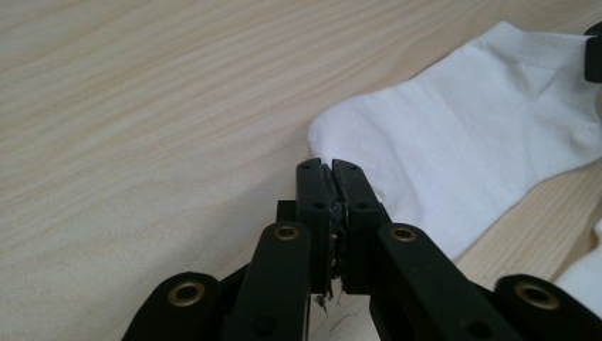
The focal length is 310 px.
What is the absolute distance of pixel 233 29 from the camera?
0.553 ft

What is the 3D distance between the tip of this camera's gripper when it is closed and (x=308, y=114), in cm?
5.3

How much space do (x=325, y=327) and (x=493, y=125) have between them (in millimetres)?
133

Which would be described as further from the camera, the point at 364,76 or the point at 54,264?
the point at 364,76

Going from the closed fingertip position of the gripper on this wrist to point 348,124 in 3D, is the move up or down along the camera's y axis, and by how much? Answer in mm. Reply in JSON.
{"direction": "up", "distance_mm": 28}

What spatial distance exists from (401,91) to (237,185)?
0.101 meters

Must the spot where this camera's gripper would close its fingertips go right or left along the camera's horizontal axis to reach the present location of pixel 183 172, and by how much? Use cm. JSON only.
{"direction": "left", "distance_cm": 5.8}

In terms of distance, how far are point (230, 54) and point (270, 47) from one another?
0.073 feet

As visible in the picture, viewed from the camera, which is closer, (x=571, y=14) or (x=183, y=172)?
(x=183, y=172)

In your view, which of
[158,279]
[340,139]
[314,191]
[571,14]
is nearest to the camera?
[314,191]

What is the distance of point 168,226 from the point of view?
11.6 cm

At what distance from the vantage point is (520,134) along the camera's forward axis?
0.533 ft

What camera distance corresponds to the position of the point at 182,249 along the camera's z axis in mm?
114

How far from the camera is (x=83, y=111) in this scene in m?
0.131

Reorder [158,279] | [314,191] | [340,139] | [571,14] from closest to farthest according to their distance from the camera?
[314,191] → [158,279] → [340,139] → [571,14]

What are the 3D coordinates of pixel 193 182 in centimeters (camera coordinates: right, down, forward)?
(-4.4, 0.5, 12.6)

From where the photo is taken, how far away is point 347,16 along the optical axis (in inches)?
7.55

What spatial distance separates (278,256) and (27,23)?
6.82 inches

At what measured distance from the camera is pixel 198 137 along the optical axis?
5.33 inches

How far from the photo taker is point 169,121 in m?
0.136

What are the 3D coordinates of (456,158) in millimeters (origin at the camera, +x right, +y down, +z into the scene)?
(76, -6, 150)

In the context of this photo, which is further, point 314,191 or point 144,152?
point 144,152

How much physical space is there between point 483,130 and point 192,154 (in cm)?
14.6

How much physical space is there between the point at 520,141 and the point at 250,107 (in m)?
0.142

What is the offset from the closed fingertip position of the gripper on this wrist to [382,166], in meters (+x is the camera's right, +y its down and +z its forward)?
(0.024, -0.009, 0.015)

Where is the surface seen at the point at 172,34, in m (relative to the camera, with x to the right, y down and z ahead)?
(-0.067, -0.070, 0.159)

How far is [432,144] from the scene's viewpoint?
151mm
